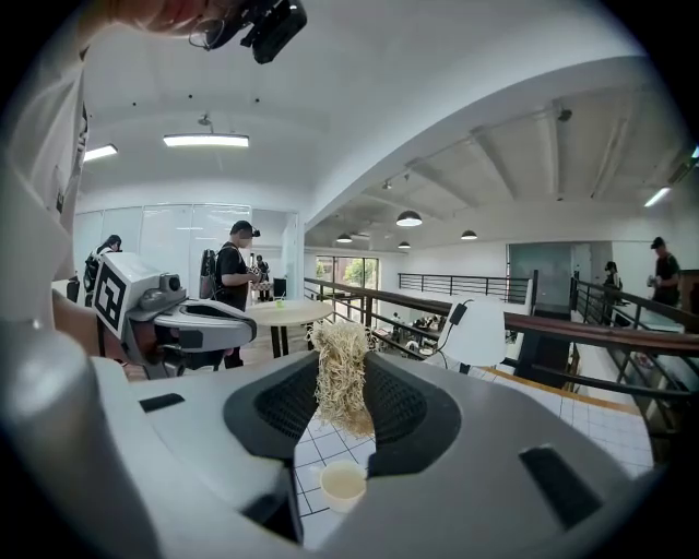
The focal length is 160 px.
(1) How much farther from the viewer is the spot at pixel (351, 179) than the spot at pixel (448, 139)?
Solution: About 0.86 m.
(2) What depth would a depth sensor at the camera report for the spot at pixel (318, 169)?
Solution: About 2.73 m.
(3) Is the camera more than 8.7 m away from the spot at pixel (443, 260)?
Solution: No.
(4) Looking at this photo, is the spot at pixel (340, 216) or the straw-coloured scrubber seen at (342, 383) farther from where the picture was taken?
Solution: The spot at pixel (340, 216).
